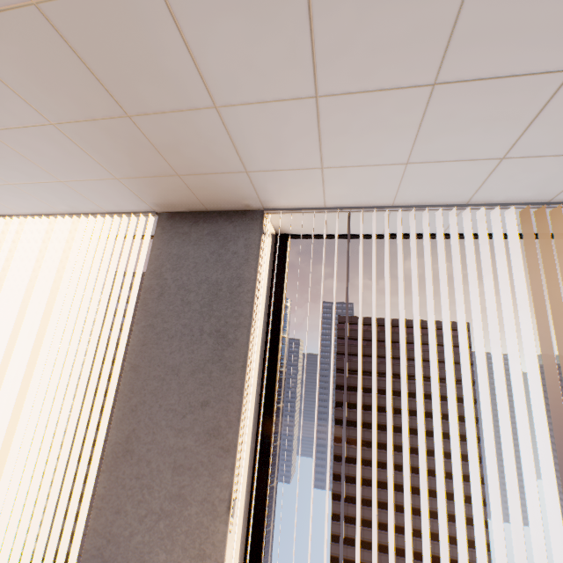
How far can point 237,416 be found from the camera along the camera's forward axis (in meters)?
1.93

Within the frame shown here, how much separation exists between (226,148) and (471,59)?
3.99 ft

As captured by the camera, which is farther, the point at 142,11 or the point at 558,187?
the point at 558,187

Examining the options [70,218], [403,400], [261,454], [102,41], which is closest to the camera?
[102,41]

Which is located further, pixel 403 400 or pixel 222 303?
pixel 403 400

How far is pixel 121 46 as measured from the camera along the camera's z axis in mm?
1159

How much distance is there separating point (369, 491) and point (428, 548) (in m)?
11.1

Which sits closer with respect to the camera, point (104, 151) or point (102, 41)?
point (102, 41)

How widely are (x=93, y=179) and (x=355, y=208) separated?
1.99 metres

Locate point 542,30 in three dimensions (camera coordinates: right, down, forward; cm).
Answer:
(91, -88, 98)

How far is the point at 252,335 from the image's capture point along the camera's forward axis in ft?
6.96

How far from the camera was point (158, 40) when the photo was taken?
1.13 m

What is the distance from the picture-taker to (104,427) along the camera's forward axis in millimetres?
62844

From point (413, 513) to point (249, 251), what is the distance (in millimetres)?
63002

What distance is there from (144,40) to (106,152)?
899 mm

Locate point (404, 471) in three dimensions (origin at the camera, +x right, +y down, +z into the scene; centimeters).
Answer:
(2117, 3270, 4856)

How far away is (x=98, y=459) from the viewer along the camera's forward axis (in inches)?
2403

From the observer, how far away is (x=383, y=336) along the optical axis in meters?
55.3

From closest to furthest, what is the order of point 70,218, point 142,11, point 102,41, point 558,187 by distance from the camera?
point 142,11 < point 102,41 < point 558,187 < point 70,218

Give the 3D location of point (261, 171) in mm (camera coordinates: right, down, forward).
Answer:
(-131, -726, 1865)

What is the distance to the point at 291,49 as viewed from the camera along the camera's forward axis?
1.12 m

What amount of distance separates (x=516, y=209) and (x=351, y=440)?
58.5 meters

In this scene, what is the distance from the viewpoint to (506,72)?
44.5 inches
